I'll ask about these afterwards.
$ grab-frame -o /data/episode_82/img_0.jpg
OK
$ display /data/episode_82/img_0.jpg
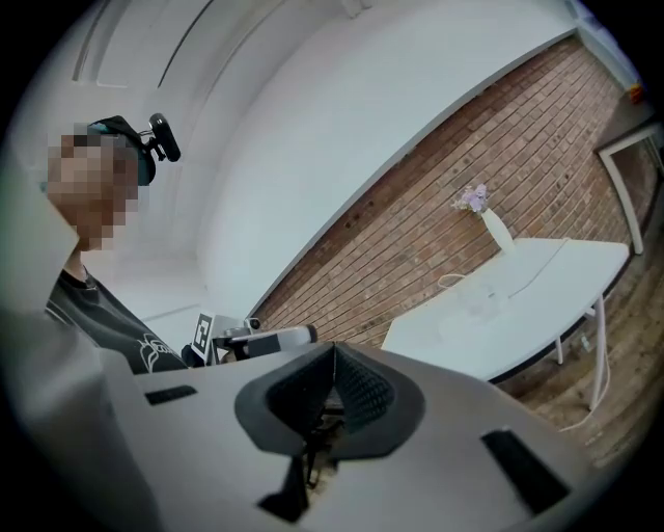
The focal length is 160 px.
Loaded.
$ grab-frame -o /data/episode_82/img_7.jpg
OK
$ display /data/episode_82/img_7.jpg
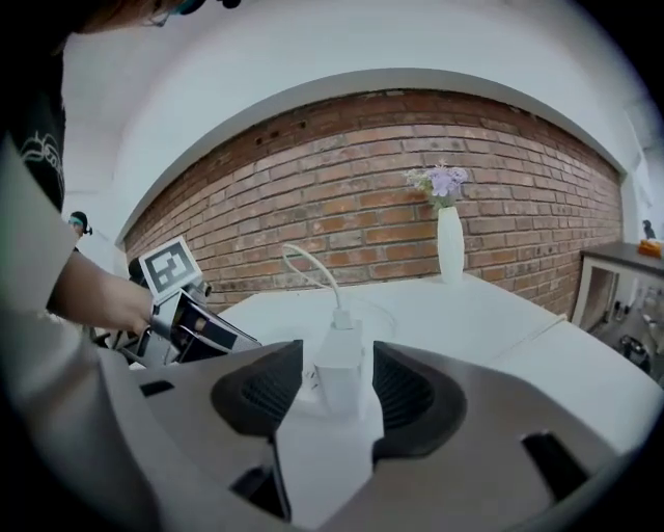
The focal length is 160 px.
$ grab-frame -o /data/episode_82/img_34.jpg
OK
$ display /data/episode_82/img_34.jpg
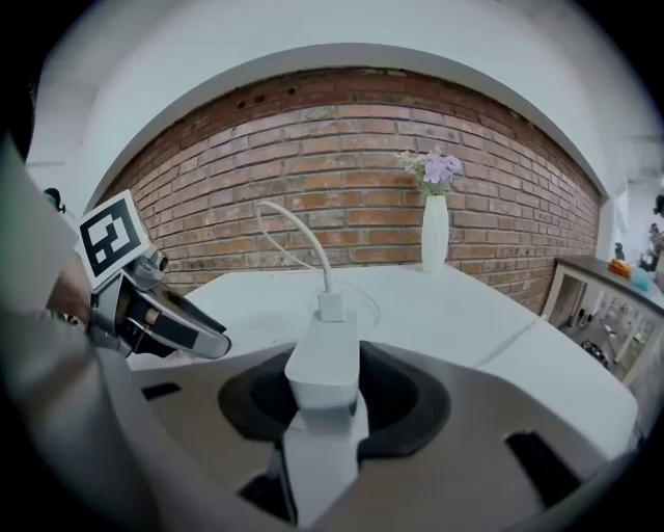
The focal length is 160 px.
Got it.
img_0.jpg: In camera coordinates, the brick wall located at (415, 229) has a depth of 77.5 cm.
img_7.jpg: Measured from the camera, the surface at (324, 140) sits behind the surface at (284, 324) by 14.5 cm.
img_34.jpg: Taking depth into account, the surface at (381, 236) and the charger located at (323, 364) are 46.7 cm apart.
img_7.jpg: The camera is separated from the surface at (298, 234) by 55.7 cm.
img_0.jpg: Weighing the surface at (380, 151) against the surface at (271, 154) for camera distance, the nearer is the surface at (380, 151).
